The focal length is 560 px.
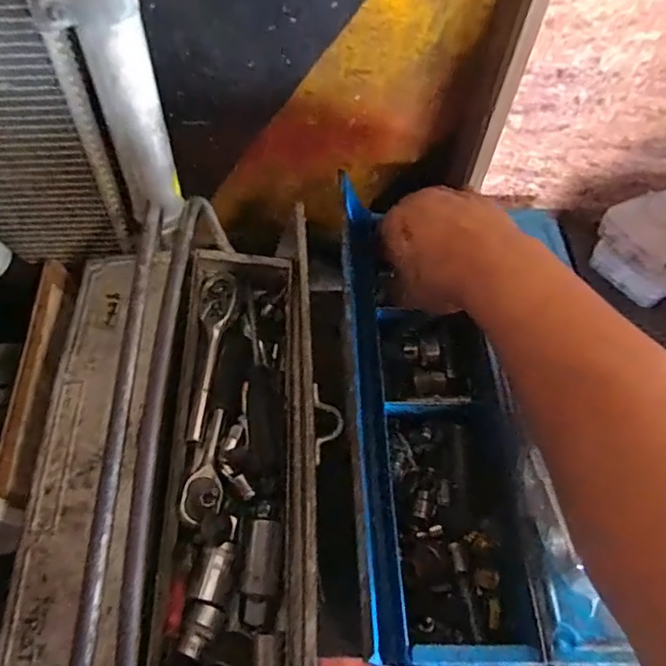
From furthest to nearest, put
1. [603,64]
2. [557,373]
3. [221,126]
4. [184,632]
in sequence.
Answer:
[221,126] > [603,64] > [184,632] > [557,373]

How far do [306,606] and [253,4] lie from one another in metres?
0.409

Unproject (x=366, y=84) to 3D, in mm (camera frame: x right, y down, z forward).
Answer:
(26, -207, 489)

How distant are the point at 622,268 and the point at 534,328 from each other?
0.694 feet

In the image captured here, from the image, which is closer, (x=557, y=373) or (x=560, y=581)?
(x=557, y=373)

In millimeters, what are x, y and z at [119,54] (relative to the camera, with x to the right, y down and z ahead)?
(-132, -170, 347)

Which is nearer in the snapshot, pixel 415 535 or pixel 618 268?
pixel 415 535

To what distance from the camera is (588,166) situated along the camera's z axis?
505 mm

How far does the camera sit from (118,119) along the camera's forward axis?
38.1 centimetres

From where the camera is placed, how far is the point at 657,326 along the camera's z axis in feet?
1.570

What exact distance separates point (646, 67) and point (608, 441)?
0.312 metres

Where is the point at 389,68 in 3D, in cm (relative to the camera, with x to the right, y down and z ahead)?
(4.5, -21.5, 47.9)

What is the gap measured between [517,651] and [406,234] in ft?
0.878

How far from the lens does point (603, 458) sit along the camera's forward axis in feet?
0.861

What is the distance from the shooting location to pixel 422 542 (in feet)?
1.253

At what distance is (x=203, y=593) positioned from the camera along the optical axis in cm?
33.6

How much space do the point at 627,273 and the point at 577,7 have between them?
196mm

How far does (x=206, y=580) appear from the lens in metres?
0.340

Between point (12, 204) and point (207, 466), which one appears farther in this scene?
point (12, 204)

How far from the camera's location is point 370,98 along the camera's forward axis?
50.0 cm

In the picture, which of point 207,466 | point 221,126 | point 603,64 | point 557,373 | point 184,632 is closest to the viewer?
point 557,373

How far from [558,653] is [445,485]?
12.6 centimetres

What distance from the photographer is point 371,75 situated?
483mm
